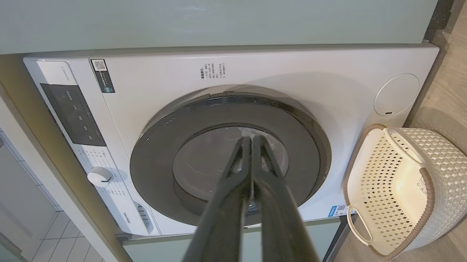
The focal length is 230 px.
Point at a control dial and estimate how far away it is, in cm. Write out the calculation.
Pixel: (100, 177)
Edges: (91, 170), (109, 183)
Span in pixels = √((109 − 91)² + (183 − 170)²) = 22 px
Real span ≈ 5.5 cm
Distance from the camera = focal length × real span / span in pixels = 230 × 5.5 / 22 = 57.5 cm
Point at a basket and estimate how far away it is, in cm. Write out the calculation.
Pixel: (412, 184)
Edges: (359, 240), (443, 137)
Span in pixels = √((443 − 359)² + (240 − 137)²) = 133 px
Real span ≈ 30.7 cm
Distance from the camera = focal length × real span / span in pixels = 230 × 30.7 / 133 = 53.1 cm
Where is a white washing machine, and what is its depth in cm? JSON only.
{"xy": [154, 108], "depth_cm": 44.3}
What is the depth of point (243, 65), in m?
0.414
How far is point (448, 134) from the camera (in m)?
0.474
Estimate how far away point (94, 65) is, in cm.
38.8
